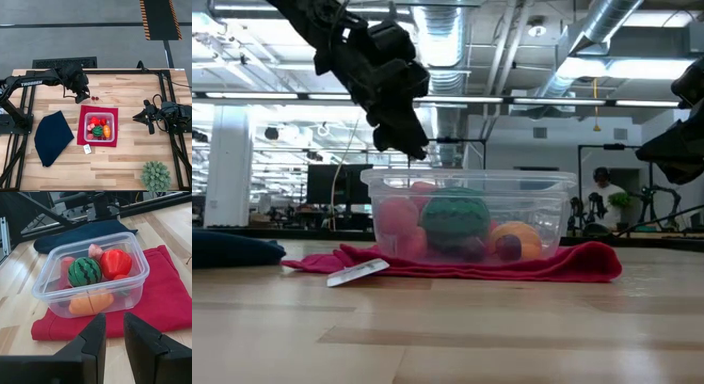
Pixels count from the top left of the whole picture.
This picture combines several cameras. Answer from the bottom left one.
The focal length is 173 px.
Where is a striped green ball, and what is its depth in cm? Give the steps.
Location: (84, 272)
Edges: (68, 274), (100, 268)
Apparent span = √((100 − 68)² + (274 − 268)²) = 33 px
Physical span ≈ 5.7 cm
Depth = focal length × physical span / apparent span = 173 × 5.7 / 33 = 29.9 cm
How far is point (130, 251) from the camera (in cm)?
33.2
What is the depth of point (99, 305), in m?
0.254
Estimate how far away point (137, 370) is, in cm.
7.9
